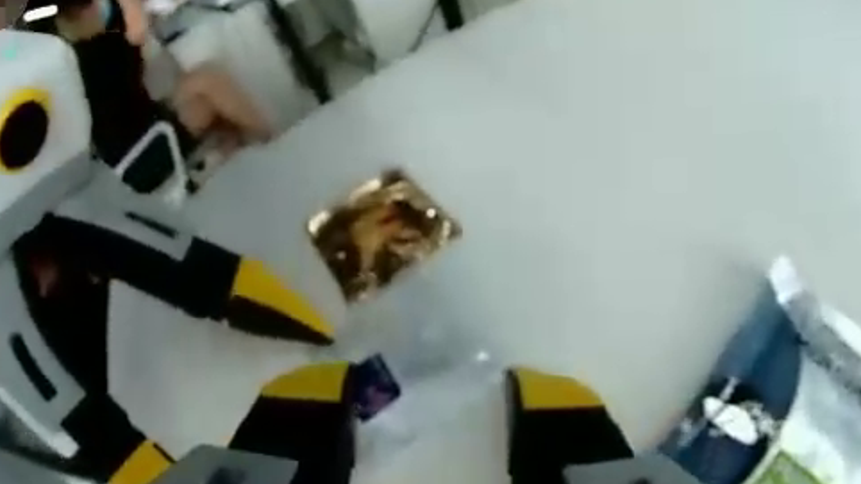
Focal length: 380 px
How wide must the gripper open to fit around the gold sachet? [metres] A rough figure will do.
0.06 metres
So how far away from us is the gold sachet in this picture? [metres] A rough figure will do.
0.19 metres
